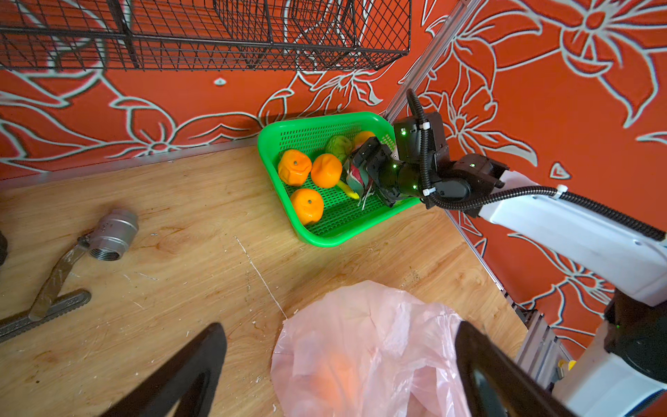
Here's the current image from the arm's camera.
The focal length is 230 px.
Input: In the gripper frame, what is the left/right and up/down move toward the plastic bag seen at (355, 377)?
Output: right by 0.022 metres / down by 0.210 metres
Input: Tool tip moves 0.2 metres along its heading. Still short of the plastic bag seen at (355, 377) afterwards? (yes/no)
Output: no
